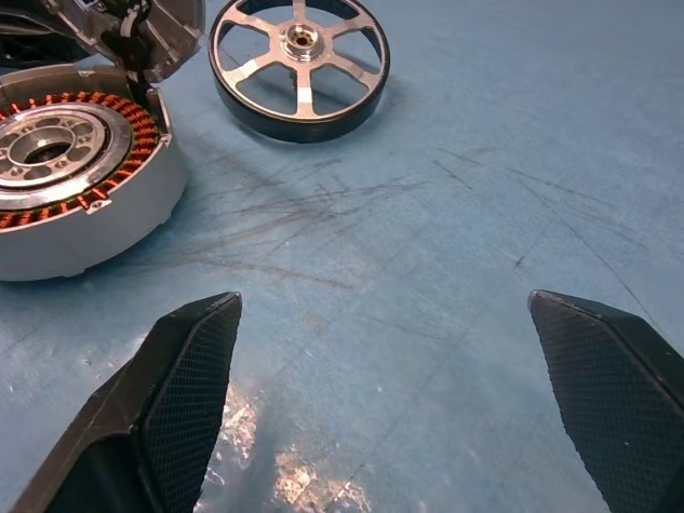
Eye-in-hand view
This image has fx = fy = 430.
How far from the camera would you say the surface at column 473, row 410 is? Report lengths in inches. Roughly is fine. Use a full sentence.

The estimated depth of the surface at column 473, row 410 from the camera is 5 in.

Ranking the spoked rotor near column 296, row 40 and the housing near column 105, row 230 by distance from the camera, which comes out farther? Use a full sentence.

Of the spoked rotor near column 296, row 40 and the housing near column 105, row 230, the one sitting further away is the spoked rotor.

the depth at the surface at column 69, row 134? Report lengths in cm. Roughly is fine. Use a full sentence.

From the lens, the surface at column 69, row 134 is about 16 cm away.

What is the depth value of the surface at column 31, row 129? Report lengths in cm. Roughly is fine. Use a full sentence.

The surface at column 31, row 129 has a depth from the camera of 16 cm.

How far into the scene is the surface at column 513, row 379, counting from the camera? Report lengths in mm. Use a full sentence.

The surface at column 513, row 379 sits 139 mm from the camera.

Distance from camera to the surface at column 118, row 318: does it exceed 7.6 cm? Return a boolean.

True

